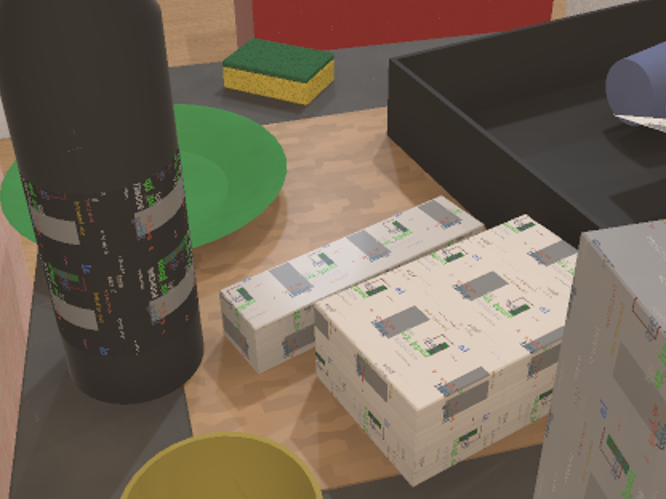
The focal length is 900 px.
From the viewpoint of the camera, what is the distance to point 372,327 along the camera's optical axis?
0.513 metres

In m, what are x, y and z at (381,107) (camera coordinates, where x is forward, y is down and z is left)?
(0.843, -0.133, -0.046)

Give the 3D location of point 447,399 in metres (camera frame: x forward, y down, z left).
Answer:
(0.473, 0.077, -0.059)

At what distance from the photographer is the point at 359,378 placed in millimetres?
511

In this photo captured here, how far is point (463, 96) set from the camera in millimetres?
811

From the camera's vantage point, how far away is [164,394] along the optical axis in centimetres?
55.4

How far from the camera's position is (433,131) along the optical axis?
72.3 cm

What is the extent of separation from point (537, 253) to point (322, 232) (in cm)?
18.2

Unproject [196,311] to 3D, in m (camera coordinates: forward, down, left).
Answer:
(0.555, 0.038, 0.085)

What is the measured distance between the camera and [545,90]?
850mm

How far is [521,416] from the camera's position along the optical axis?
1.724 ft

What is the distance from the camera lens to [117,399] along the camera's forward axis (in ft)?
1.794

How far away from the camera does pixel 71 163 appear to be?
444 millimetres

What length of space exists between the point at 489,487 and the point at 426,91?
33.0 centimetres
